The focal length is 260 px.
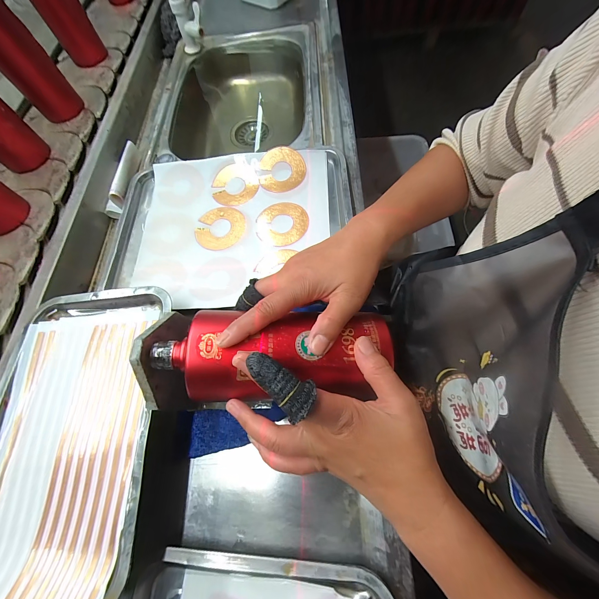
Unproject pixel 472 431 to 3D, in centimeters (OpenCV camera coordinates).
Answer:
(16.0, 12.2, 24.4)

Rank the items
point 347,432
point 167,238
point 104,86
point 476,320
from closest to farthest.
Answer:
point 347,432 → point 476,320 → point 167,238 → point 104,86

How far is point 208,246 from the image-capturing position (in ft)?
1.38

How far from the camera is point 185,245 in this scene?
0.43 meters

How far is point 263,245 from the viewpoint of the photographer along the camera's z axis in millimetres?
408

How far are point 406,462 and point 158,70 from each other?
1038mm

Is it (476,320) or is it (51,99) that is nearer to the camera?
(476,320)

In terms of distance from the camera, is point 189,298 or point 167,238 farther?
point 167,238

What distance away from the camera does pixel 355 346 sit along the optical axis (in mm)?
216

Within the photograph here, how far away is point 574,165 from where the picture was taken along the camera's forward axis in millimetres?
166

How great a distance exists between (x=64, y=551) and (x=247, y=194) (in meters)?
0.48

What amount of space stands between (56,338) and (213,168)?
0.35 m

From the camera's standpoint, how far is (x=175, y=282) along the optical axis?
0.39 m

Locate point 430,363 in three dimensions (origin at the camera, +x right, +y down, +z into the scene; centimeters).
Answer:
(13.2, 6.4, 26.6)

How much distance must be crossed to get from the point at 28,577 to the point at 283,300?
1.093 ft

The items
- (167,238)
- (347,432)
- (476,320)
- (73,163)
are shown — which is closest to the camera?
(347,432)

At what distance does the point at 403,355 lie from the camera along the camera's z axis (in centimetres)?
26.6

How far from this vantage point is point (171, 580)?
26.4 centimetres

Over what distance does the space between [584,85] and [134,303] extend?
454mm

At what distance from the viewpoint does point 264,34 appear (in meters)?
0.65

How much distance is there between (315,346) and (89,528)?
10.93 inches

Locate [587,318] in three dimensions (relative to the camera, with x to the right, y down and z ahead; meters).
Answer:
(0.171, 0.011, 0.156)
